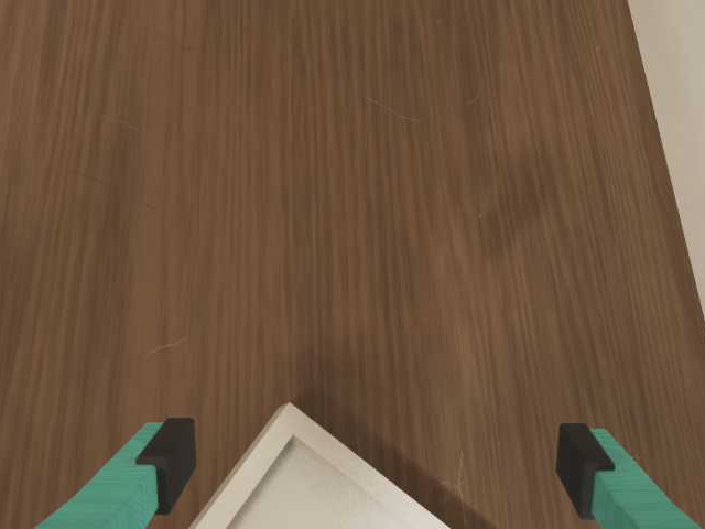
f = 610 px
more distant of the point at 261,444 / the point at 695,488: the point at 695,488
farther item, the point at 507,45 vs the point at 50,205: the point at 507,45
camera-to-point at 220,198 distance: 24 cm
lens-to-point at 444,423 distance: 24 cm
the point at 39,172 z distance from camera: 22 cm
